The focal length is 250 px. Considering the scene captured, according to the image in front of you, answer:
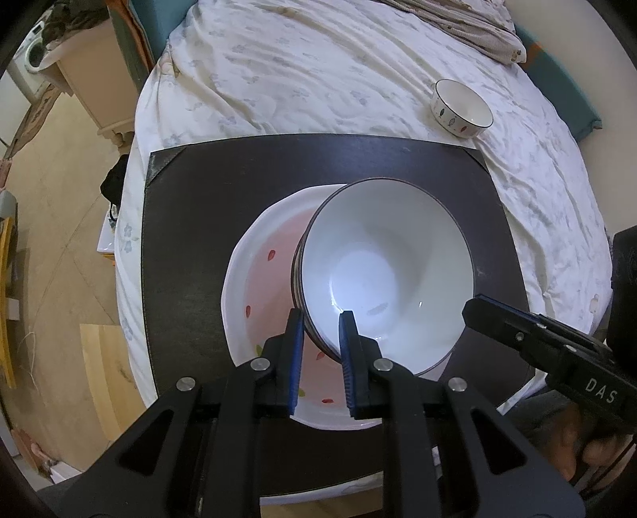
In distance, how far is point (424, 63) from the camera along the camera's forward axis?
34.9 cm

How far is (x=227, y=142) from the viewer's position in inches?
9.31

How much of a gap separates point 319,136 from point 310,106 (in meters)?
0.06

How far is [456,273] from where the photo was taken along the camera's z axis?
0.14m

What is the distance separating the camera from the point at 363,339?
0.302ft

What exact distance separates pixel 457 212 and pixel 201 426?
0.32 meters

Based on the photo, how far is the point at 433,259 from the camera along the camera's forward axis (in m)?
0.15

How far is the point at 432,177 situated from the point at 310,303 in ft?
0.79

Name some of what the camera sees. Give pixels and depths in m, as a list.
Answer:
- bedsheet (318,71): 0.296 m
- white bowl (382,271): 0.160 m
- small bowl (462,107): 0.334 m
- dark board (191,223): 0.209 m
- pink plate (266,287): 0.183 m

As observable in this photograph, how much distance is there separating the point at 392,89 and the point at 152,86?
1.230 feet

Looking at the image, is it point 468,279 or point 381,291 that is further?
point 381,291

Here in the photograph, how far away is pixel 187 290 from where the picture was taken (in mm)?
194

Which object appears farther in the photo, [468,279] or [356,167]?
[356,167]

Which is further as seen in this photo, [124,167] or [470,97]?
[124,167]

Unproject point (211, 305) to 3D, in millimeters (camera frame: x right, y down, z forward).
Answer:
(-95, 43, 196)

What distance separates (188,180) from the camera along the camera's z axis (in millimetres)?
218

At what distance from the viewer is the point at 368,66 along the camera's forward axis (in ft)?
1.06

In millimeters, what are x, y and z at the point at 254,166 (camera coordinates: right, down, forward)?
(-68, -93, 235)
